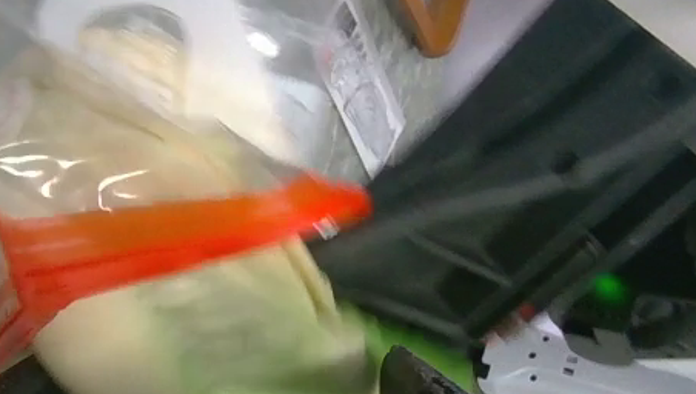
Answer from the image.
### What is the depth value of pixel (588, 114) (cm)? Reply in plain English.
Seen from the camera, pixel (588, 114) lies at a depth of 19.6 cm.

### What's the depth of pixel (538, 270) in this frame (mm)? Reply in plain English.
From the lens, pixel (538, 270) is about 216 mm away.

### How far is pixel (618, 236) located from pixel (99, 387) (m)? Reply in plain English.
The distance from pixel (618, 236) to pixel (99, 387) is 0.165 m.

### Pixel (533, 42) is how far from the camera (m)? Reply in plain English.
Pixel (533, 42) has a depth from the camera of 0.208 m.

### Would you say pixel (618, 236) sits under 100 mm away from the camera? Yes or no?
No

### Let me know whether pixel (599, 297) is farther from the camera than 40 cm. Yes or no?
No

